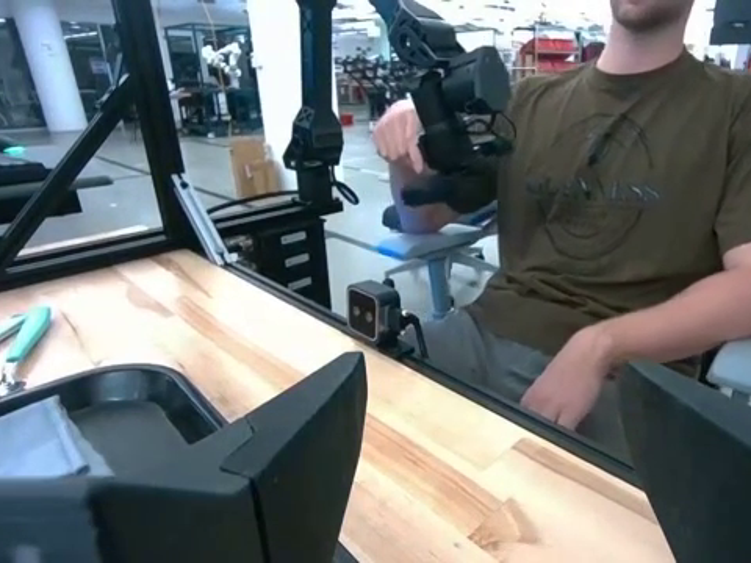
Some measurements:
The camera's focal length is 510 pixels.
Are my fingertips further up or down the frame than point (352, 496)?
The fingertips are further up in the frame.
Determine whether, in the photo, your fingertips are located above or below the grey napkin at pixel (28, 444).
In the photo, the fingertips are above the grey napkin at pixel (28, 444).
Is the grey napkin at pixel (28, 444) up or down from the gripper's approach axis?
It's down in the gripper's frame.
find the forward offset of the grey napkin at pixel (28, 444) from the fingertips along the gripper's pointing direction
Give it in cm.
About 17.1 cm, forward only.
